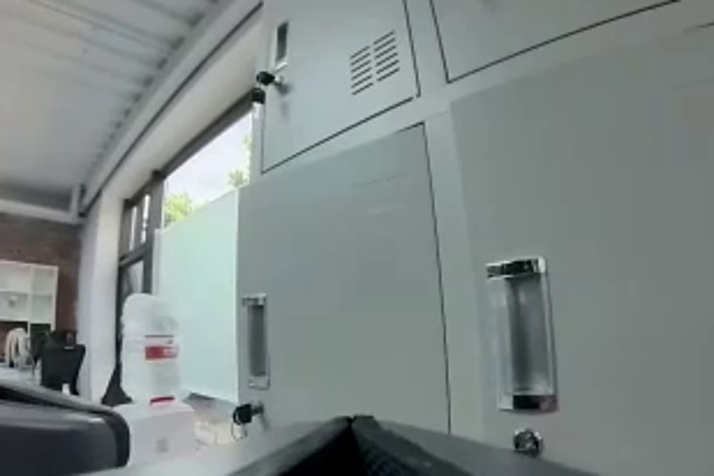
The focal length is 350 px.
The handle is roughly 5 cm across.
